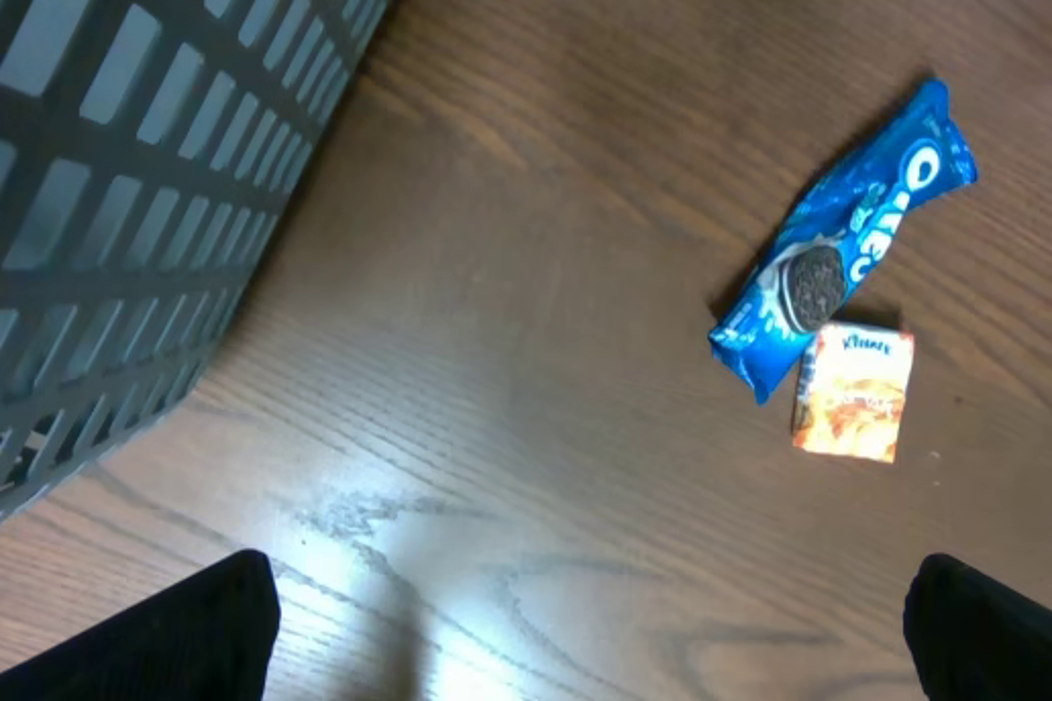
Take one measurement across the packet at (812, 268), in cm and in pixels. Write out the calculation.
Real span ~ 17.6 cm
Edges: (725, 361), (951, 123)
Span in pixels = sqrt((951 - 725)**2 + (361 - 123)**2) = 328 px
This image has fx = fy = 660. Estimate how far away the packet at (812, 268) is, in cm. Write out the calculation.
Depth = focal length * real span / span in pixels = 660 * 17.6 / 328 = 35.4 cm
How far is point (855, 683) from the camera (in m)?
0.41
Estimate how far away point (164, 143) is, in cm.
18.3
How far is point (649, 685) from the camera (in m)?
0.39
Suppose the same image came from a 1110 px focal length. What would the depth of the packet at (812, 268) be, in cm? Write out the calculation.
Depth = focal length * real span / span in pixels = 1110 * 17.6 / 328 = 59.6 cm
